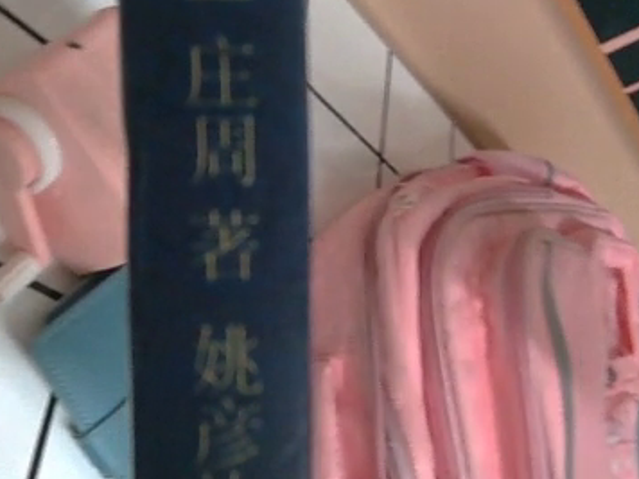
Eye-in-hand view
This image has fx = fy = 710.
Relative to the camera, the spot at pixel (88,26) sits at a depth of 24.2 centimeters.
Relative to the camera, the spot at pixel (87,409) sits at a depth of 24.6 centimeters.
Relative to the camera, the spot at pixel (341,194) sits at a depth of 45.2 centimeters.
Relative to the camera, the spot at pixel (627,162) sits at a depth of 71.2 centimeters.
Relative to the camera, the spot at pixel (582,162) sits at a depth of 71.4 centimeters.
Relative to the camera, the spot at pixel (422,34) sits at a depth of 58.0 centimeters.
